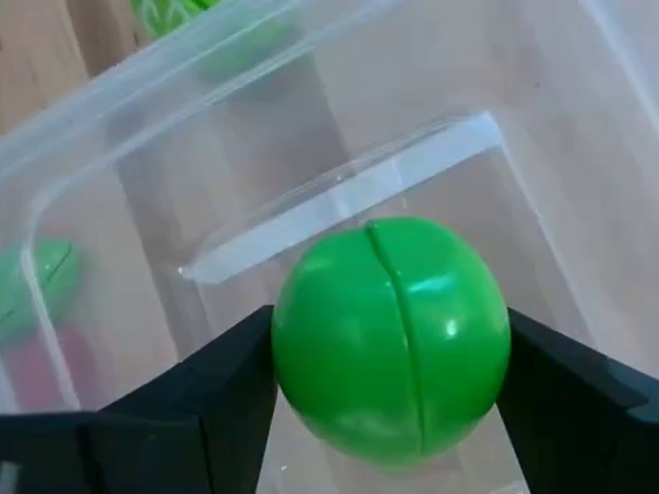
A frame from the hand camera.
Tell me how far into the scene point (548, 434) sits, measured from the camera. I'd say 7.5 cm.
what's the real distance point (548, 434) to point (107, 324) Close to 15.9 cm.
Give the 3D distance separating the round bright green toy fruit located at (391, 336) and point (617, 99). Approximately 11.5 cm.
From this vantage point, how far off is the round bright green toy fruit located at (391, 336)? It's roughly 7.6 cm from the lens.
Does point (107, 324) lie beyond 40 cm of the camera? nope
